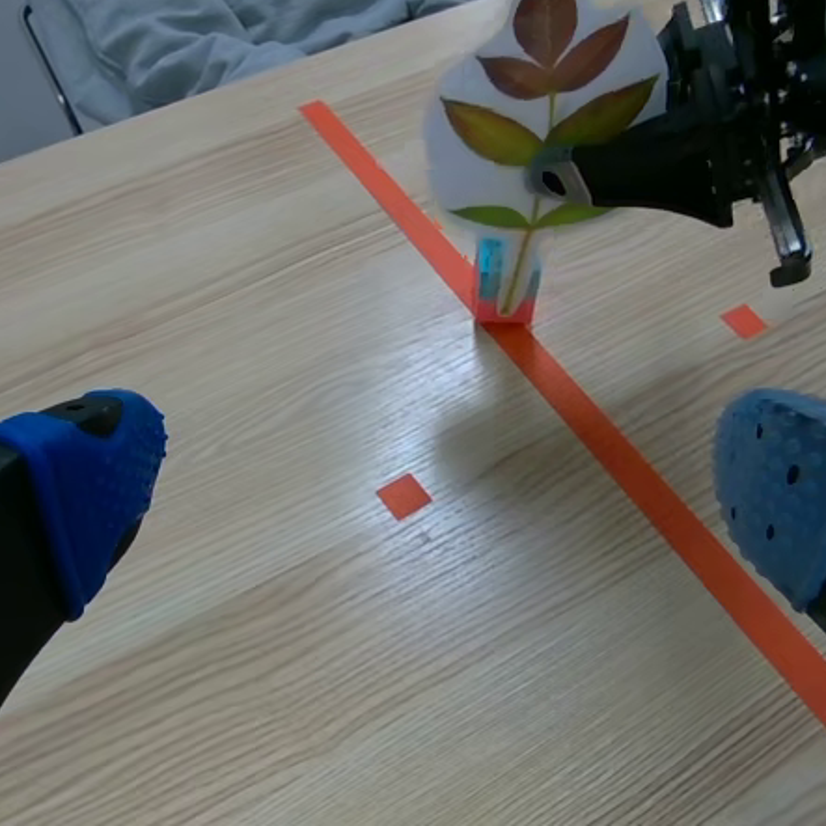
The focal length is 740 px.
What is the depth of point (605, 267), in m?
0.436
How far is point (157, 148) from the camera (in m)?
0.535
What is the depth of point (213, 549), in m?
0.344
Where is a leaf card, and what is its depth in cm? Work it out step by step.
Position in the image: (543, 118)
Endpoints: (461, 225), (625, 8)
Apparent span = √((625 − 461)² + (225 − 8)²) = 272 px
Physical span ≈ 10.7 cm
Distance from the camera = focal length × physical span / apparent span = 740 × 10.7 / 272 = 29.1 cm
